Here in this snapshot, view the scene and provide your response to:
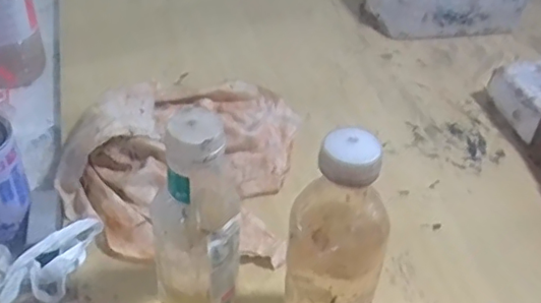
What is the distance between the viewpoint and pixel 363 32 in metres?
0.913

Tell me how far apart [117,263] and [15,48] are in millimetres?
356

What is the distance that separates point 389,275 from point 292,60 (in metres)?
0.382

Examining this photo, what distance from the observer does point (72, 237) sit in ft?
1.814

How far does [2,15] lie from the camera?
715 millimetres

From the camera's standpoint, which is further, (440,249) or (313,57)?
(313,57)

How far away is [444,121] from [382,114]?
8.2 centimetres

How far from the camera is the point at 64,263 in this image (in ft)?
1.806

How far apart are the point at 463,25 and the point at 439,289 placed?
1.596 feet

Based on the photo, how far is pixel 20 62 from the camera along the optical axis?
768 mm

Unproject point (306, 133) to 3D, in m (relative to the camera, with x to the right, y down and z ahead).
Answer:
(0.043, -0.021, 0.728)

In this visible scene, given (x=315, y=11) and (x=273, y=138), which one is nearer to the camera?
(x=273, y=138)

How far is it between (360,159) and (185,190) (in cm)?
12.4

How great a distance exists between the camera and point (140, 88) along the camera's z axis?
0.728 m

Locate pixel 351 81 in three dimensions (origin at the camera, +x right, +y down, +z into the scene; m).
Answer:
(0.108, -0.093, 0.816)

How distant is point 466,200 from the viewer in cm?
66.6

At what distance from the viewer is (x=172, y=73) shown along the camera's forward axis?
0.806 meters

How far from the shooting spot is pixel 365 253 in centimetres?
42.6

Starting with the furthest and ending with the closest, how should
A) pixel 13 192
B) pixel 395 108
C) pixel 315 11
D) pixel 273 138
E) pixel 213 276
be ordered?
pixel 315 11, pixel 395 108, pixel 273 138, pixel 13 192, pixel 213 276

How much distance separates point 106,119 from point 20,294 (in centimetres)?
19.1

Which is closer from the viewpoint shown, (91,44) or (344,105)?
(344,105)

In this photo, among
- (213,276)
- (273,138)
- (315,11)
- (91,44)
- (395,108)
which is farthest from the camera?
(315,11)

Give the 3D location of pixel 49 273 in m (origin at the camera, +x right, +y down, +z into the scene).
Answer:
(-0.198, 0.109, 0.543)
